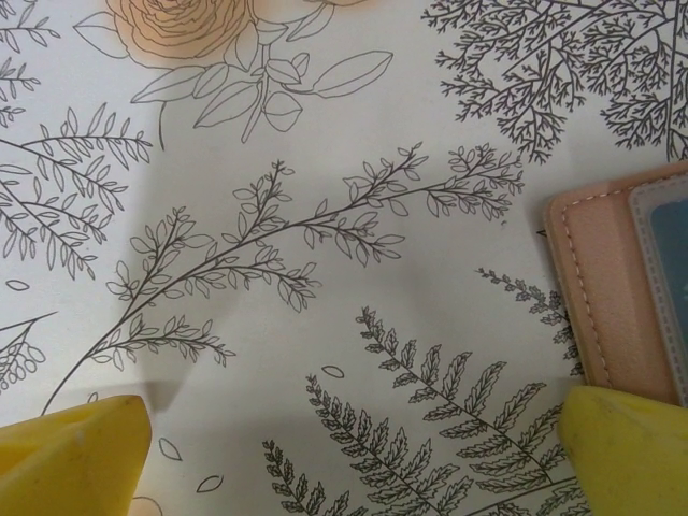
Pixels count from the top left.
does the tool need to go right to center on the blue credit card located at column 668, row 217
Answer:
yes
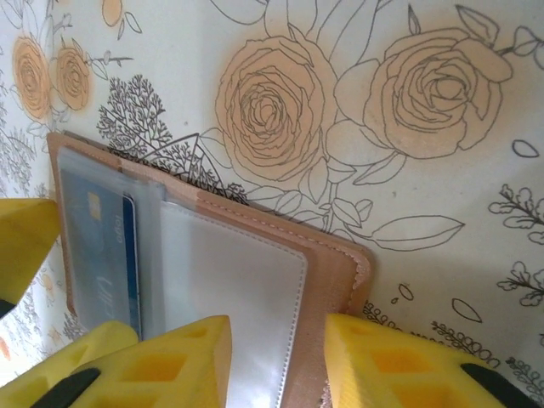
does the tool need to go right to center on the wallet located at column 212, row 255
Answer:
no
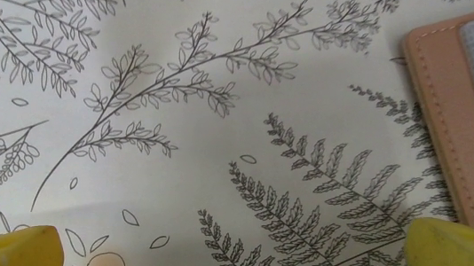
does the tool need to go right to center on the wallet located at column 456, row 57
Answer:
yes
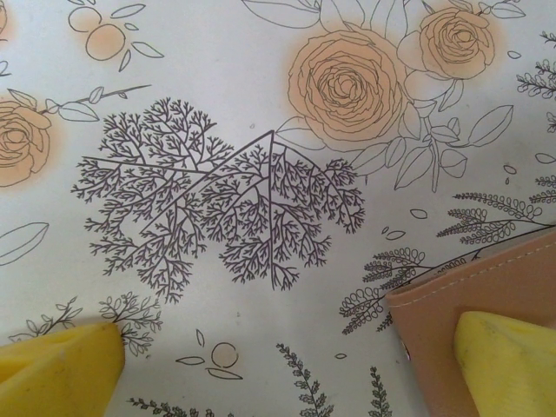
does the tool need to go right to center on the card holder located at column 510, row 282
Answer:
yes
